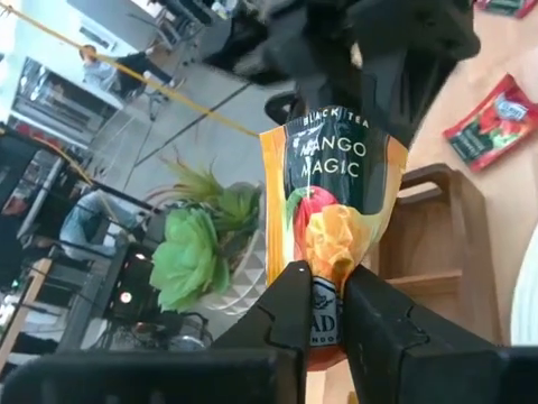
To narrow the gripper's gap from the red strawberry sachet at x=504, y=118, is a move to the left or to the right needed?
right

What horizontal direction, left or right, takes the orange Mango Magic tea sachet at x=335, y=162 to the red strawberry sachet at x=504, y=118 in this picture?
right

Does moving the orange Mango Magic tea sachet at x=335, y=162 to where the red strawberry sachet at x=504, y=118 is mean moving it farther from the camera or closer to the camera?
farther

